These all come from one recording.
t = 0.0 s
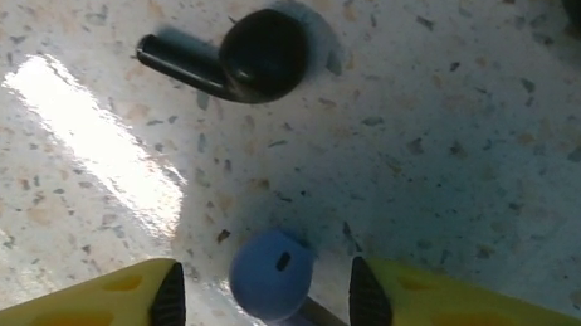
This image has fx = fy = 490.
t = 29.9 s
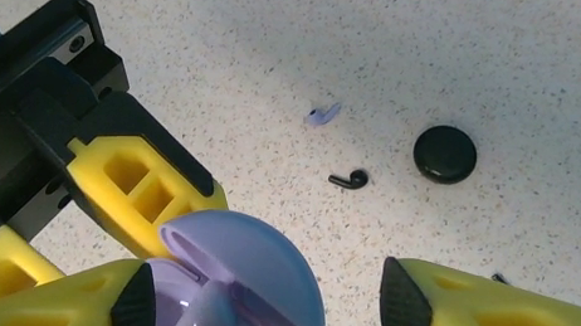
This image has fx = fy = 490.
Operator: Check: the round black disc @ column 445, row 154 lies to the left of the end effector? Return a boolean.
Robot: false
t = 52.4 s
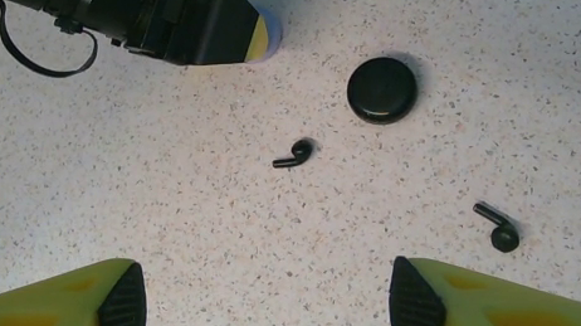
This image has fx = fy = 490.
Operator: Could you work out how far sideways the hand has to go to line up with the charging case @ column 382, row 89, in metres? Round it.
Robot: 0.08 m to the right
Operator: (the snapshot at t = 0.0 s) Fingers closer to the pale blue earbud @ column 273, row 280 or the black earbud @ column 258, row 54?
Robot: the pale blue earbud
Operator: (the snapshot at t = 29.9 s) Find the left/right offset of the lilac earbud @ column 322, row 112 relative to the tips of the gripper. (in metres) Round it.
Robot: 0.05 m to the right
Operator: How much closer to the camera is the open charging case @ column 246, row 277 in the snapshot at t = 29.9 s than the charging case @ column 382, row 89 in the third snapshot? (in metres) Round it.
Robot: 0.23 m
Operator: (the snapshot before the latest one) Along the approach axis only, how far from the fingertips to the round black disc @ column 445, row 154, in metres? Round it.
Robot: 0.27 m
